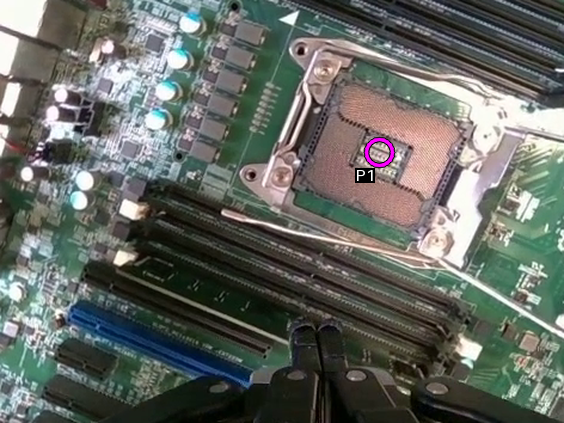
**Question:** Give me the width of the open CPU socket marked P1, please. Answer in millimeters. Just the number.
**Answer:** 61

